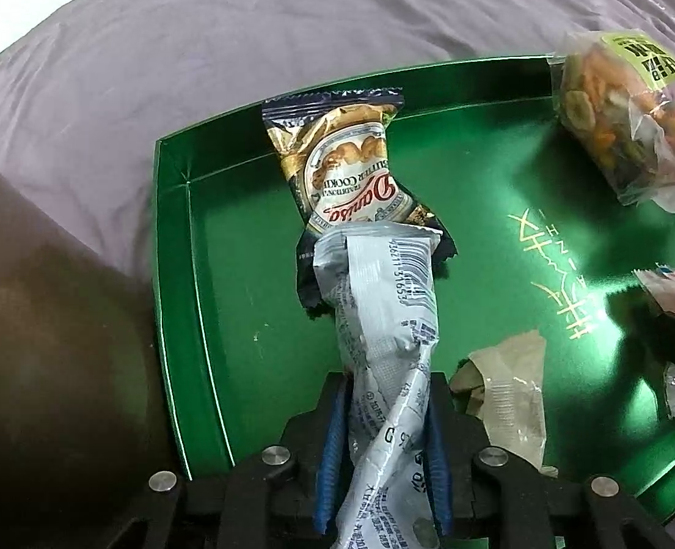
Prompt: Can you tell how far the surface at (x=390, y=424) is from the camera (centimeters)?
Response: 8 cm.

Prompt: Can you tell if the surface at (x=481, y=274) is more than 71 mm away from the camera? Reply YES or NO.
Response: YES.

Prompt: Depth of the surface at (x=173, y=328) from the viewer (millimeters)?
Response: 120 mm.

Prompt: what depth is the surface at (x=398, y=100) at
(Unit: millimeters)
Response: 150 mm.

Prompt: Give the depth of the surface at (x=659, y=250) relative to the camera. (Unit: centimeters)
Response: 14 cm.

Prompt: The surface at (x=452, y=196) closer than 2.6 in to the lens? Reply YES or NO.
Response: NO.

